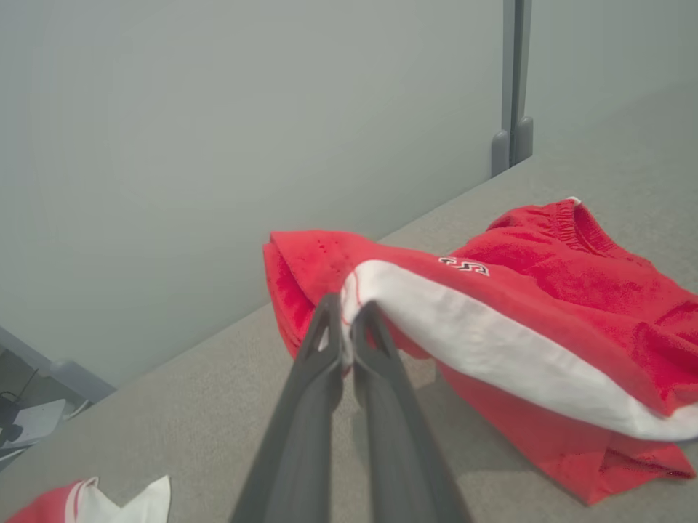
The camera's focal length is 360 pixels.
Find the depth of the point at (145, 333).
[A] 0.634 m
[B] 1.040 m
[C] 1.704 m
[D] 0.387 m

[A]

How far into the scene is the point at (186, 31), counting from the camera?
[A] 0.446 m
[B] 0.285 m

[A]

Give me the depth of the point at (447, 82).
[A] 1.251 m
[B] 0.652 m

[B]

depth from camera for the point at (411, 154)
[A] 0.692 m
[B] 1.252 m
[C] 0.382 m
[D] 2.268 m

[A]

